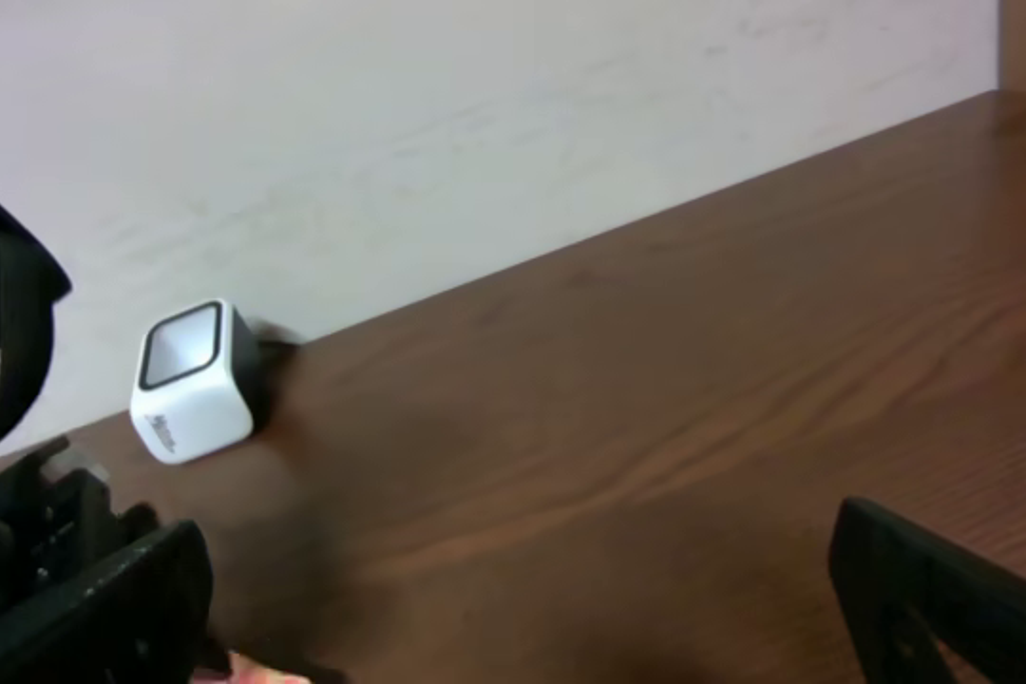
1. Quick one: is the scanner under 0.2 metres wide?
yes
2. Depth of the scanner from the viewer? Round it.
It's roughly 0.48 metres from the lens.
